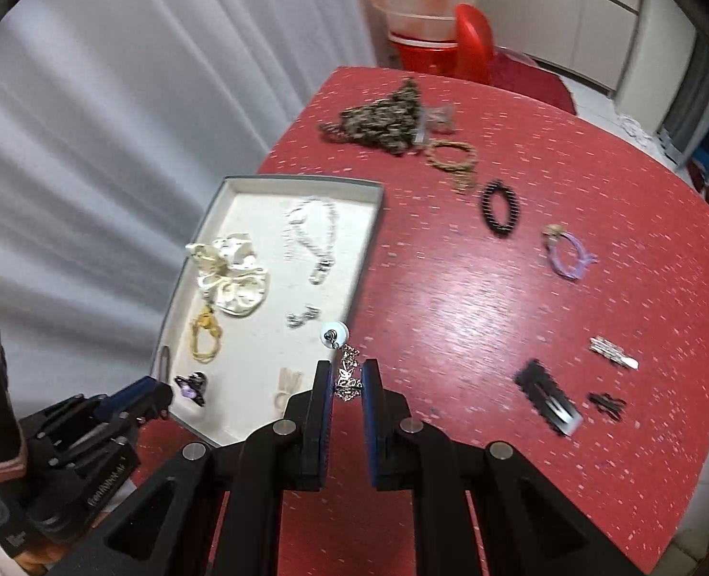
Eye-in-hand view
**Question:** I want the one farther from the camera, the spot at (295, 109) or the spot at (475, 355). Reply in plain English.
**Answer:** Of the spot at (295, 109) and the spot at (475, 355), the camera is farther from the spot at (295, 109).

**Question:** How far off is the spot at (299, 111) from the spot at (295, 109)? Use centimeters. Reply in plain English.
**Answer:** The actual distance between the spot at (295, 109) and the spot at (299, 111) is close to 1.7 cm.

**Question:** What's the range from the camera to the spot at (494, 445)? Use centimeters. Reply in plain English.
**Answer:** In camera coordinates, the spot at (494, 445) has a depth of 6.3 cm.

